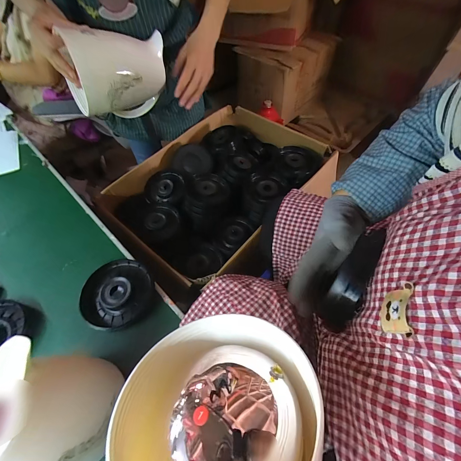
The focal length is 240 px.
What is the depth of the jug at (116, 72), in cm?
53.2
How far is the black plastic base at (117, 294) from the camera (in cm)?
48.2
